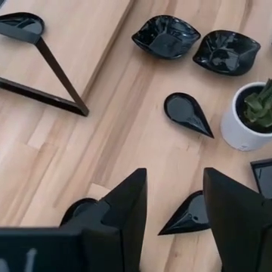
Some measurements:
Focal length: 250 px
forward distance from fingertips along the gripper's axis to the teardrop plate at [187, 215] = 17.3 centimeters.
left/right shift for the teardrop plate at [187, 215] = Right: 3.2 centimeters.
